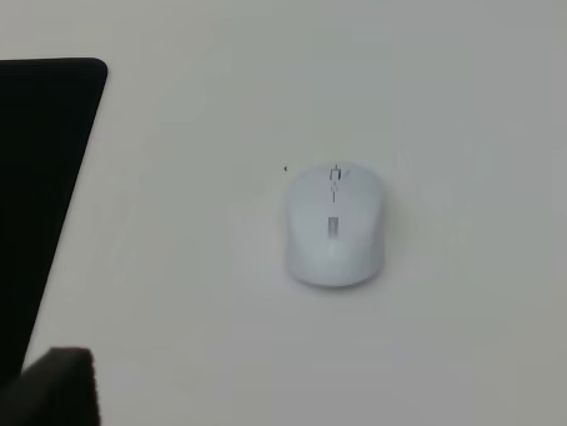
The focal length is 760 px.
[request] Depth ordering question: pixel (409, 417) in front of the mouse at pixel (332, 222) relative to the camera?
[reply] yep
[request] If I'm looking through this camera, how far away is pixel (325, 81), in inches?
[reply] 22.5 in from the camera.
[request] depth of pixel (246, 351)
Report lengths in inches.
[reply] 16.9 in from the camera.
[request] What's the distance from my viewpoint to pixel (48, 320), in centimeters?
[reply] The camera is 45.3 cm from pixel (48, 320).
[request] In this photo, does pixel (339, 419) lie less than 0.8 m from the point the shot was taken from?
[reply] yep
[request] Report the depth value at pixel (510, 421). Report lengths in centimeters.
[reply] I'd say 39.2 cm.
